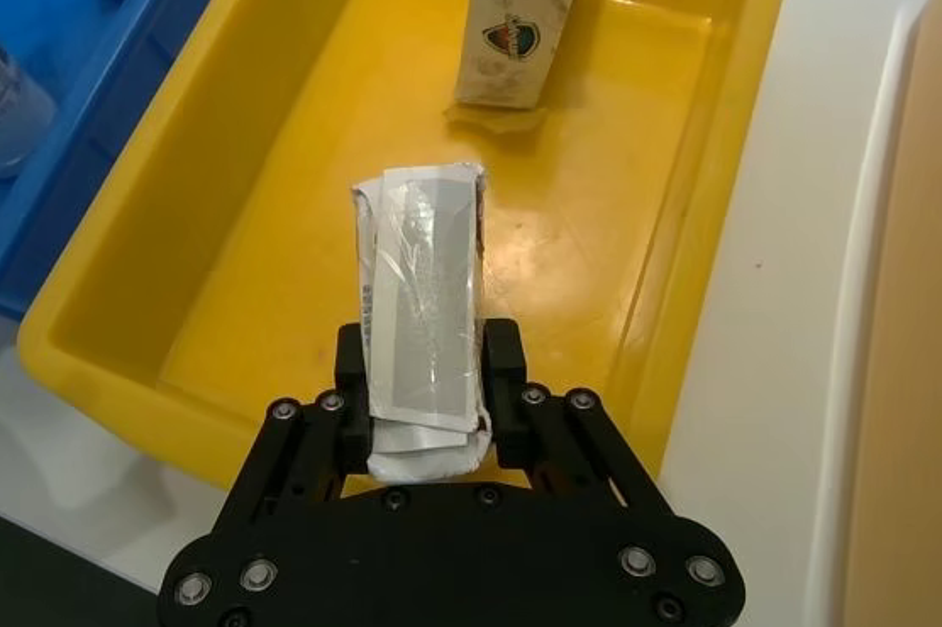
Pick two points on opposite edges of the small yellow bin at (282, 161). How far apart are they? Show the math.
True size ≈ 17.7 cm
Opposite edges: (163, 86), (720, 232)
Size in pixels = √((720 − 163)² + (232 − 86)²) = 576 px
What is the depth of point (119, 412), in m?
0.182
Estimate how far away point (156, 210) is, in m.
0.223
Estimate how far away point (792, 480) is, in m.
0.221
